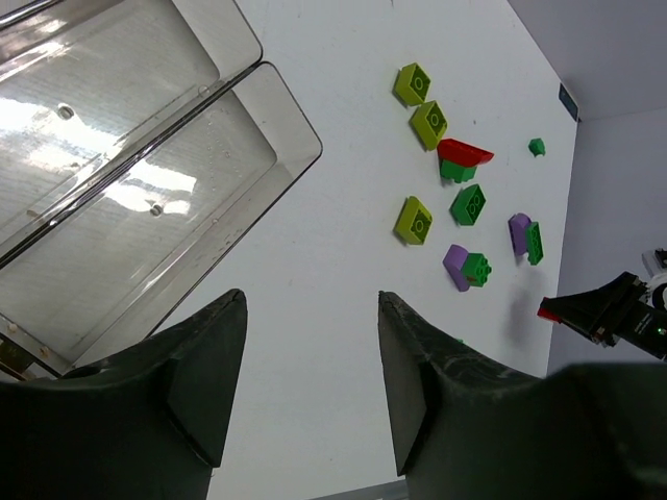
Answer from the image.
**Question:** Which vertical edge of the picture, right or left, is furthest from the red lego brick near column 452, row 150?
**Answer:** left

**Question:** If the gripper needs to retreat from the red lego brick near column 452, row 150, does it go left or right from the camera's viewpoint?
**Answer:** left

